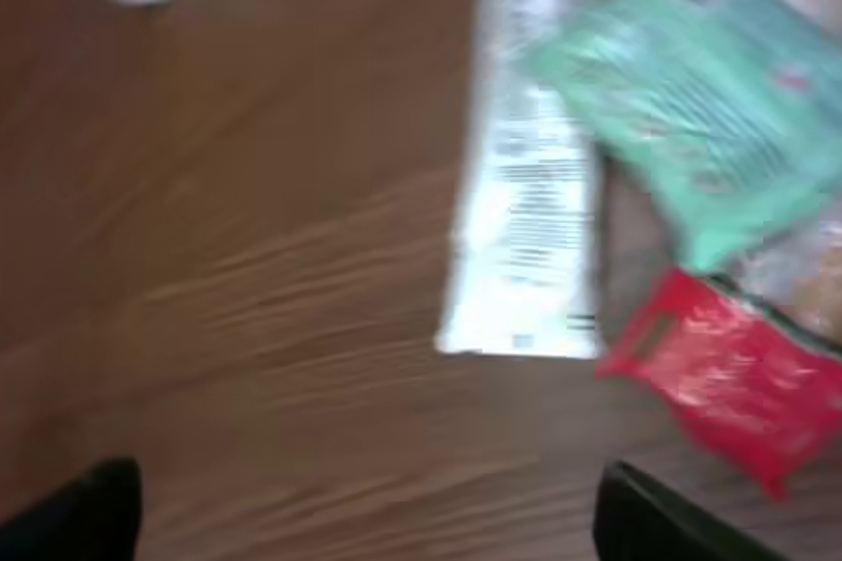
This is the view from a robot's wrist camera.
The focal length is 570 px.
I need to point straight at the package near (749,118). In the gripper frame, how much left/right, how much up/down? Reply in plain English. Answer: The gripper should go 0.134 m right and 0.041 m up.
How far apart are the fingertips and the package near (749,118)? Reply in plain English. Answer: My estimate: 0.192 m.
